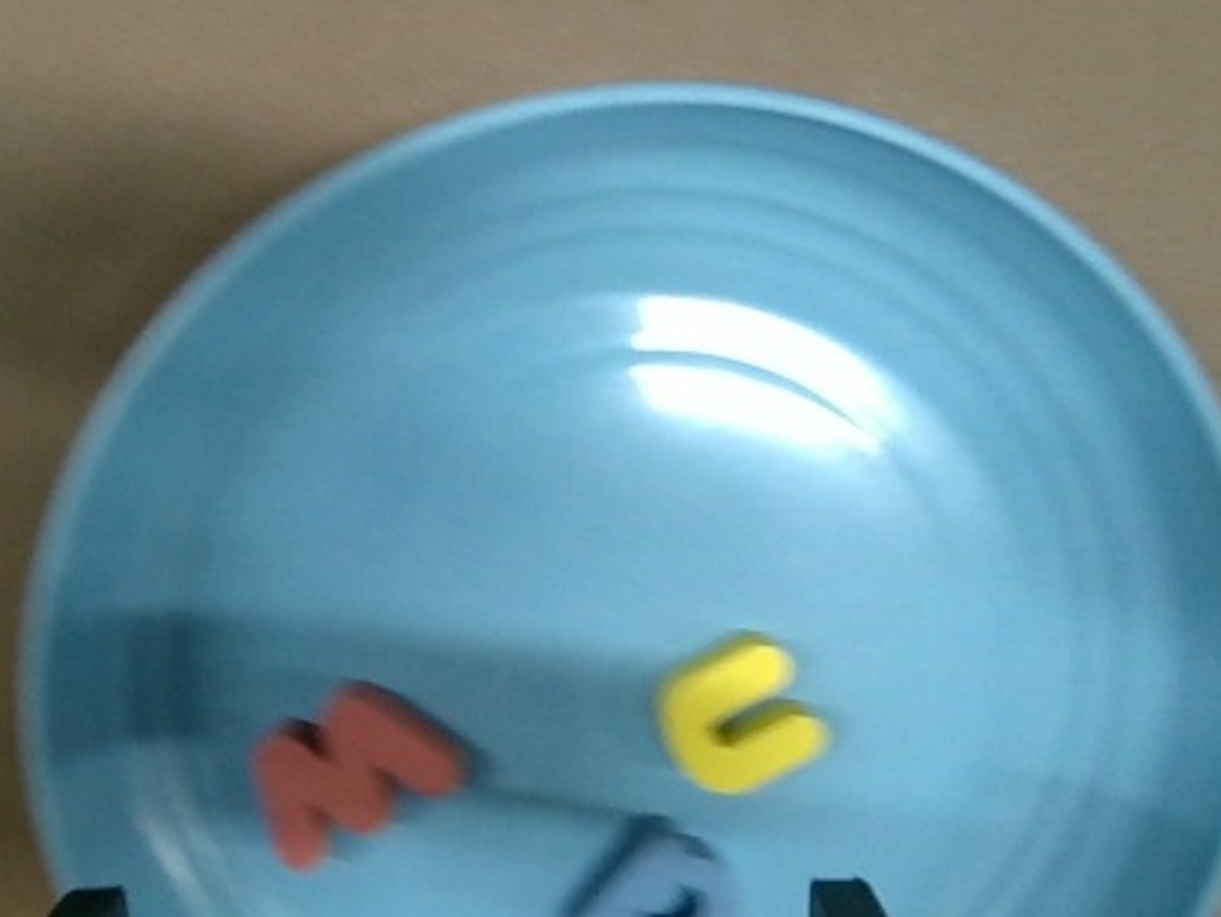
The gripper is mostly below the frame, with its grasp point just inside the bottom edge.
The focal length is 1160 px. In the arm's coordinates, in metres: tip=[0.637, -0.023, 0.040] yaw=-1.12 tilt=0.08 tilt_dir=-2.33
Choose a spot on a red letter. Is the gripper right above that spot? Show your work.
Red letter: at (326, 772)
Going straight down, the gripper lands at: (477, 775)
Offset right in the image ≈ -0.026 m
Offset up in the image ≈ 0.005 m
Image right, in the arm's axes = (cos(yaw), sin(yaw)) = (cos(-1.12), sin(-1.12)) = (0.436, -0.900)
Image up, in the arm's axes = (-sin(yaw), cos(yaw)) = (0.900, 0.436)
Move = offset right × image right + offset up × image up = -0.026 × (0.436, -0.900) + 0.005 × (0.900, 0.436) = (-0.007, 0.026) m
Goal = tip + move = (0.637, -0.023) + (-0.007, 0.026) = (0.630, 0.003) m
Length of the move = √((-0.007)² + 0.026²) = 0.027 m
Lined up (within 0.02 m)? 0.027 ≥ 0.02, so no
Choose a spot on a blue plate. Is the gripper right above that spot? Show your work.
Blue plate: at (591, 385)
Going straight down, the gripper lands at: (477, 775)
Offset right in the image ≈ 0.021 m
Offset up in the image ≈ 0.069 m
Image right, in the arm's axes = (cos(yaw), sin(yaw)) = (cos(-1.12), sin(-1.12)) = (0.436, -0.900)
Image up, in the arm's axes = (-sin(yaw), cos(yaw)) = (0.900, 0.436)
Move = offset right × image right + offset up × image up = 0.021 × (0.436, -0.900) + 0.069 × (0.900, 0.436) = (0.071, 0.011) m
Goal = tip + move = (0.637, -0.023) + (0.071, 0.011) = (0.708, -0.012) m
Length of the move = √(0.071² + 0.011²) = 0.072 m
Lined up (within 0.02 m)? 0.072 ≥ 0.02, so no
